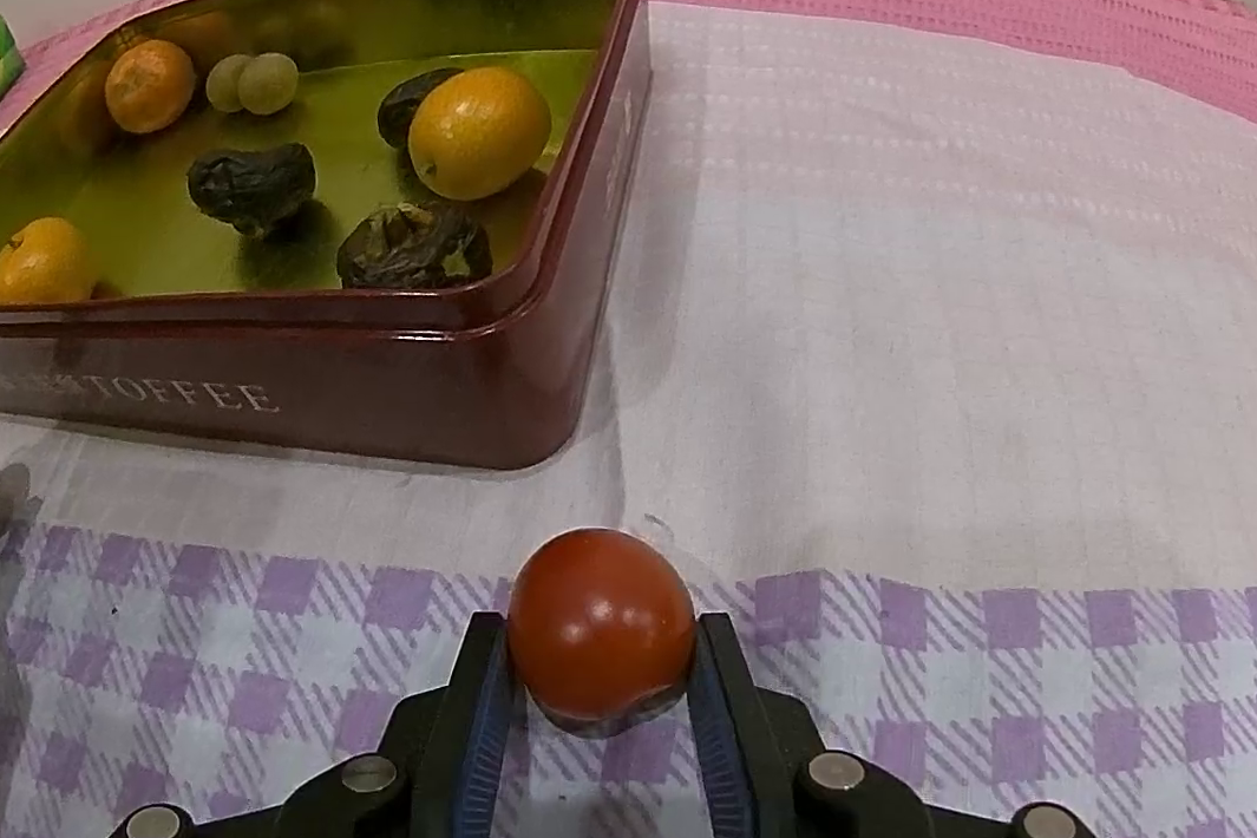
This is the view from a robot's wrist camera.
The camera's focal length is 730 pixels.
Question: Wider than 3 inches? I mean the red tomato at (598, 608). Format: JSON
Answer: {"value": false}

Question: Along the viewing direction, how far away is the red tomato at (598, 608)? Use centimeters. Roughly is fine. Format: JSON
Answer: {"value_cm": 11}

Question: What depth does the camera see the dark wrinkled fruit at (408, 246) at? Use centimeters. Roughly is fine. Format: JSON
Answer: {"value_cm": 16}

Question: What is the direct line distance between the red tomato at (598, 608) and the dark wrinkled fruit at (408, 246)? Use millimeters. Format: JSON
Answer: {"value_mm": 98}

